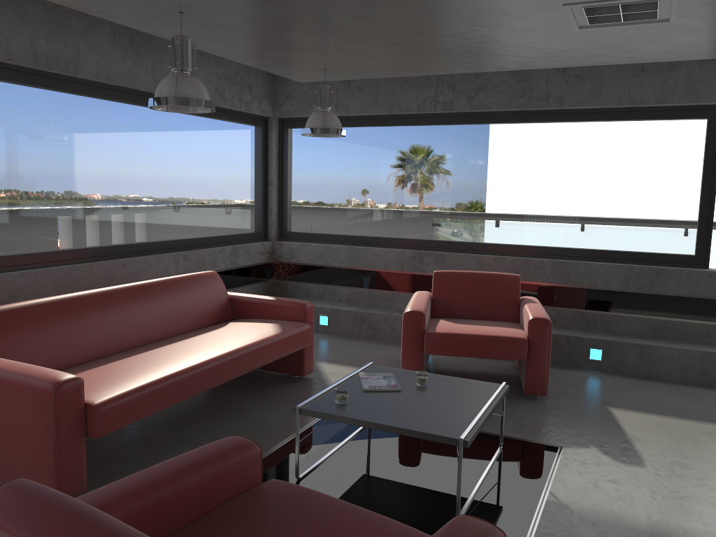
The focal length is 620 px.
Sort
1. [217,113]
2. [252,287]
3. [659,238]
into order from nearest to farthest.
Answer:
1. [659,238]
2. [217,113]
3. [252,287]

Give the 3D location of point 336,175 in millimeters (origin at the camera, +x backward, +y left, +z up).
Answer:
(-7366, 253, 1109)

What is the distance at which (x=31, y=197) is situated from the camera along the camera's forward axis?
4761 millimetres

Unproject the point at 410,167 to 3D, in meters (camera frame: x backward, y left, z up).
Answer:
(-6.97, -0.59, 1.13)

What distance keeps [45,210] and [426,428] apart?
353cm

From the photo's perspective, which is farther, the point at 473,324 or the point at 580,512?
the point at 473,324

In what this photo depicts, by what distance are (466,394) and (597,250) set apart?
3147mm

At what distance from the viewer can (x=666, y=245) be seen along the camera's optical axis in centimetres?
596

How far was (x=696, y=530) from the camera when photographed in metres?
3.06

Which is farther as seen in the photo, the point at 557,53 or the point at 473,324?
the point at 473,324

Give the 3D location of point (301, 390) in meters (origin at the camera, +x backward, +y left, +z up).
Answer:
(-5.02, 0.46, -0.99)

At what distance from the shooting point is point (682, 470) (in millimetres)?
3714

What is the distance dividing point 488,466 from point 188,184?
4.21 meters

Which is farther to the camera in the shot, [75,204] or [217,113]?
[217,113]

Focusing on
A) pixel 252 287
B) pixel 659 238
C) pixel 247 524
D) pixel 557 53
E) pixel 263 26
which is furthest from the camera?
pixel 252 287

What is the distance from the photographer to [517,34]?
13.1ft

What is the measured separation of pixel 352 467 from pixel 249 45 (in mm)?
2995

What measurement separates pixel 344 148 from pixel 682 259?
377cm

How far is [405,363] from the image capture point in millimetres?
5066

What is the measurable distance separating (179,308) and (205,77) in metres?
2.63

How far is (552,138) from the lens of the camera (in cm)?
629

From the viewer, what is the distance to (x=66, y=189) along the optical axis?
5042 mm

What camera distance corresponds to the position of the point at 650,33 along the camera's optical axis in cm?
388
